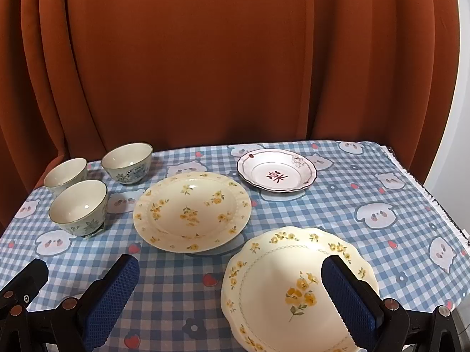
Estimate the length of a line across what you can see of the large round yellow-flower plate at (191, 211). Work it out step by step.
Actual size ≈ 20.0 cm
Edges: (133, 212), (251, 212)
Size in the image = 251 - 133 = 118 px
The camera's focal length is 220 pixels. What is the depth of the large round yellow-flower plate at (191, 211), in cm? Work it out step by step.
Depth = focal length · actual size / size in the image = 220 · 20.0 / 118 = 37.3 cm
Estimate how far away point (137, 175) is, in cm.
43.8
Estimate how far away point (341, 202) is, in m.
0.420
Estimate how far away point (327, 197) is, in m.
0.434
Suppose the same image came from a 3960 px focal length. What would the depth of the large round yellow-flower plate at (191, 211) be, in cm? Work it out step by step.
Depth = focal length · actual size / size in the image = 3960 · 20.0 / 118 = 671.2 cm
